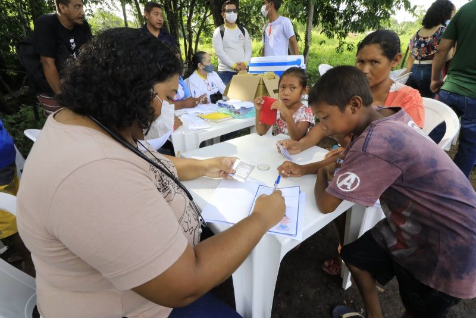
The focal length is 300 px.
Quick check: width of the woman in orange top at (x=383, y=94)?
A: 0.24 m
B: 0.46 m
B: 0.46 m
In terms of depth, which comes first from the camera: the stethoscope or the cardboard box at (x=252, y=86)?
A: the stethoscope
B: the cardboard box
A: the stethoscope
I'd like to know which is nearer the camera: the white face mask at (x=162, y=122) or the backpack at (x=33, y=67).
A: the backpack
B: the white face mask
B: the white face mask
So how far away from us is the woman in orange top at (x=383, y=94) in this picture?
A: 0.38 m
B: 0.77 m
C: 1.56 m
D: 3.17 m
C: 1.56 m
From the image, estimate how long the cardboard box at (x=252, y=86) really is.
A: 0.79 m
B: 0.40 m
B: 0.40 m
